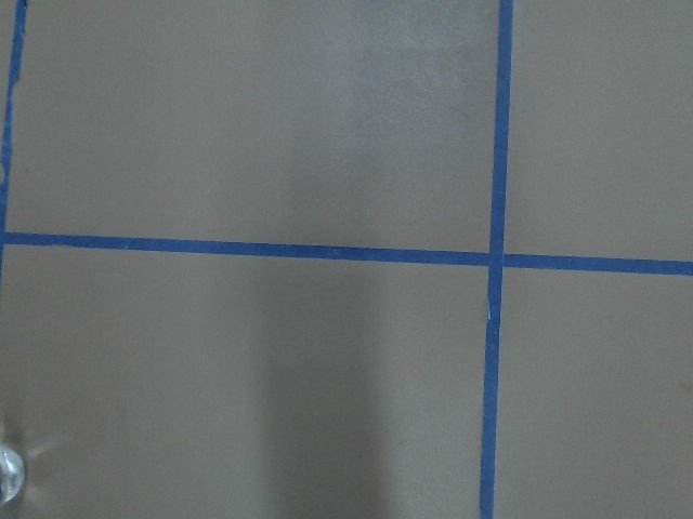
Estimate the camera's range to pixel 327,69. (in centimetres)
39.1
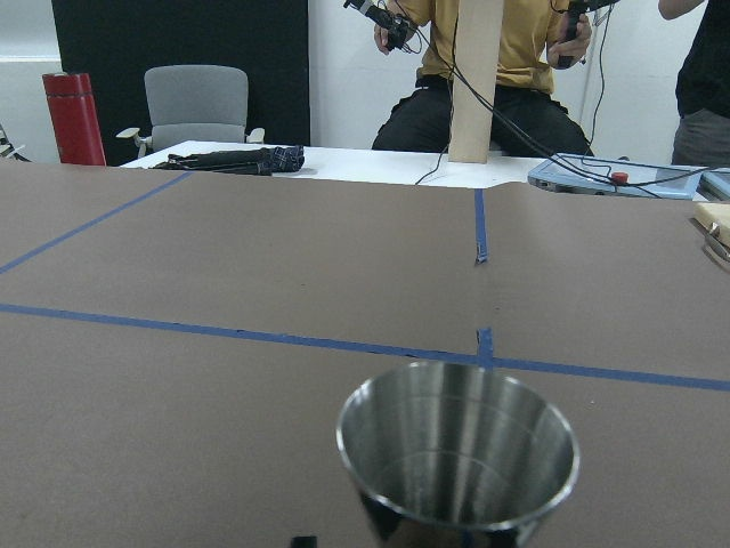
Estimate the camera's range to pixel 339,47. (in centimetres)
238.6
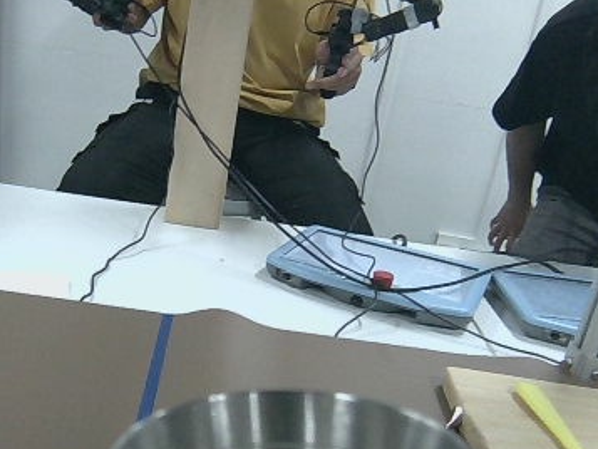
Estimate the camera's range to pixel 438,144. (in centimetres)
263.6
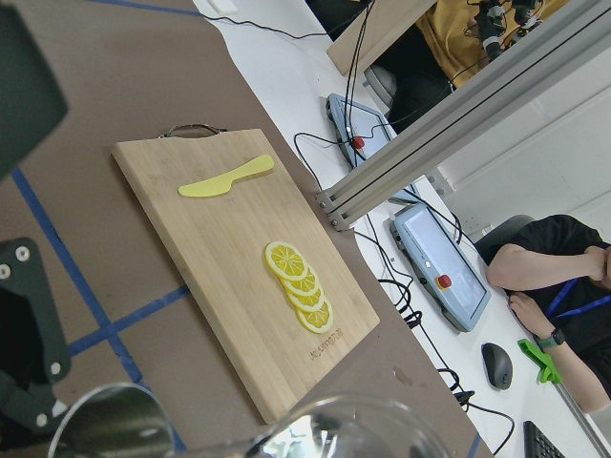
Estimate the camera's range to pixel 497,74. (in centimetres)
50.0
